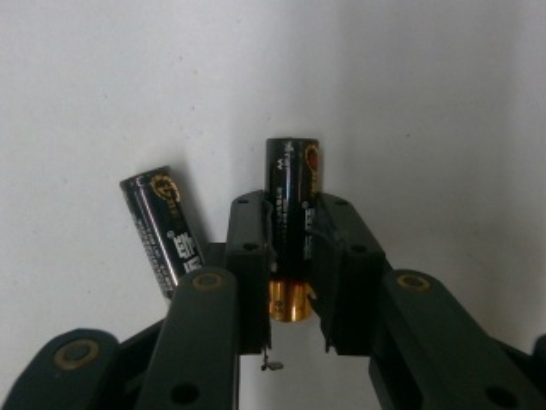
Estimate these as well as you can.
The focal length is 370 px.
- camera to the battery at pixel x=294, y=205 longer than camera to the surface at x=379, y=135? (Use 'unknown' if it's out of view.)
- No
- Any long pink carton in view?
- No
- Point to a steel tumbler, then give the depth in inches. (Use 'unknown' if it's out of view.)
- unknown
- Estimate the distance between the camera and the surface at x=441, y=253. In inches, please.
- Approx. 4.6 in
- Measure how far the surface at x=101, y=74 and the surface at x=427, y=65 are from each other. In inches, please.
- Approx. 3.6 in
